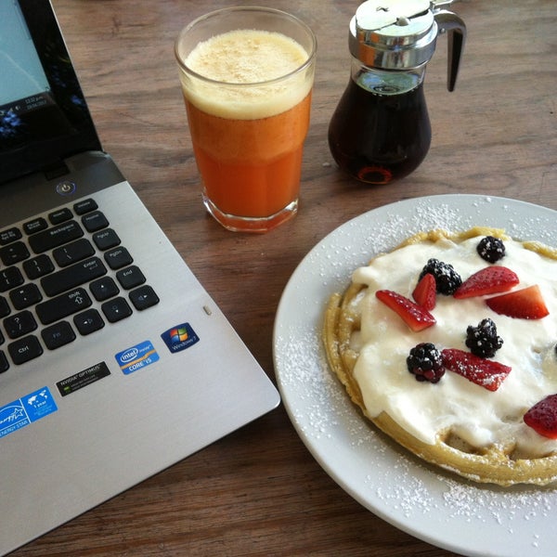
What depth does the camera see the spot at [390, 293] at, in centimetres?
49 centimeters
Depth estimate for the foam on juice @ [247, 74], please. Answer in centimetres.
51 centimeters
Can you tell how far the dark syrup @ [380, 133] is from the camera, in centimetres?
55 centimeters
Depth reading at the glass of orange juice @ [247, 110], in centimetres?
50 centimeters
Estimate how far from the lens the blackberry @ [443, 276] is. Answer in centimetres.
49 centimeters
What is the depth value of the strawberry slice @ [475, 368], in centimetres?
46 centimeters
